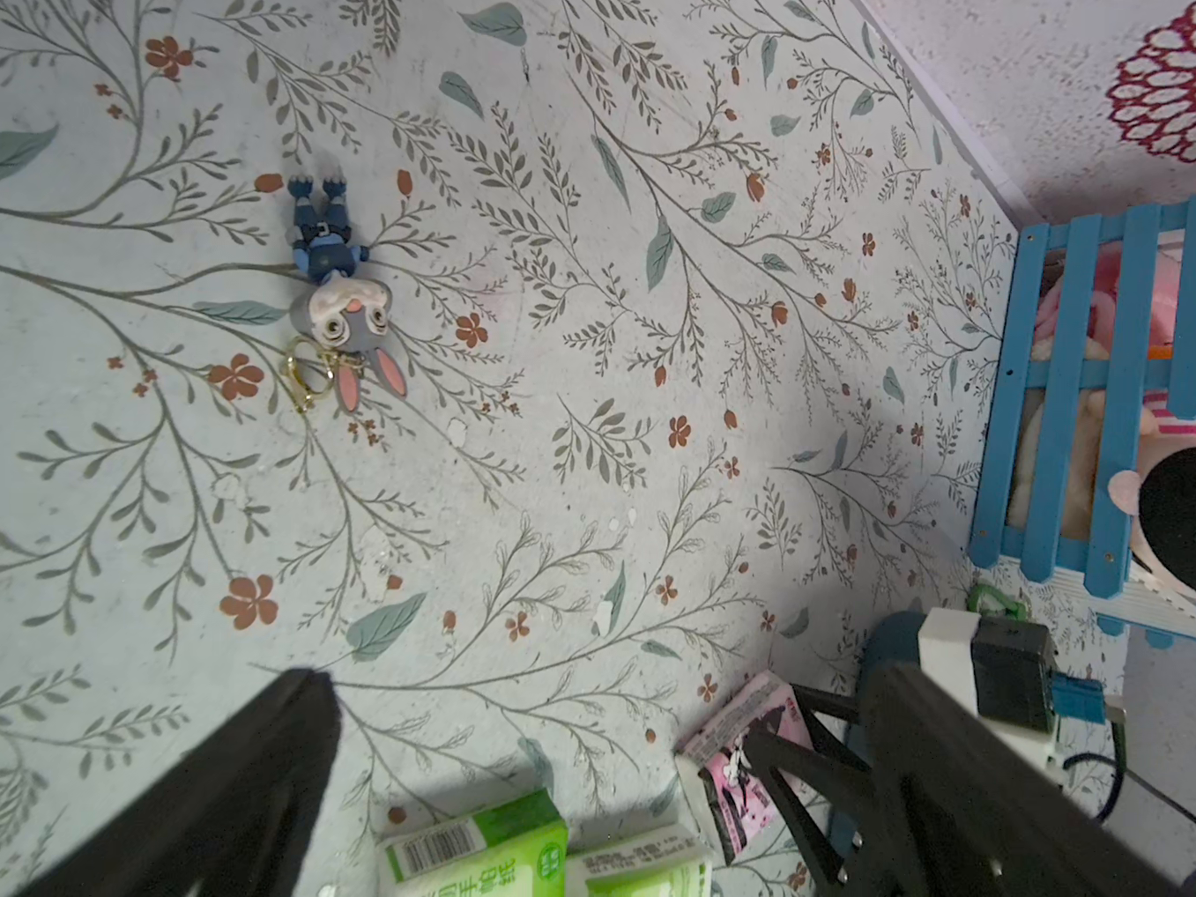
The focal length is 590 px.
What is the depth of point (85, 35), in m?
0.19
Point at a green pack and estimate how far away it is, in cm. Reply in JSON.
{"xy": [495, 850], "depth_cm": 23.4}
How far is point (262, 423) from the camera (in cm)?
21.8
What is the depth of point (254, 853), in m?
0.07
